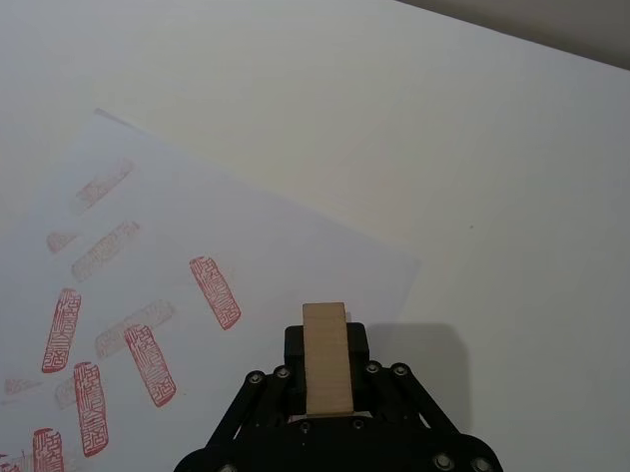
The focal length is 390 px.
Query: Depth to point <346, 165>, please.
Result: 22.6 centimeters
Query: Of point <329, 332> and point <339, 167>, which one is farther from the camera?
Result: Point <339, 167>
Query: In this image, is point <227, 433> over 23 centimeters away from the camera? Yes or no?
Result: No
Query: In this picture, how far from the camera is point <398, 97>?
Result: 24.1 centimeters
